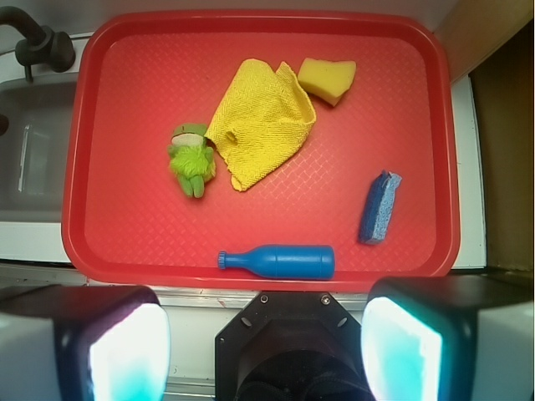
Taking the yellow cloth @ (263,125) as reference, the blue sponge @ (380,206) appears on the right side in the photo.
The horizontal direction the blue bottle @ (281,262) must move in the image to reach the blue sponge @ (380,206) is right.
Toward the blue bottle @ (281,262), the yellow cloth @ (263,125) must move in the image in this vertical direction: down.
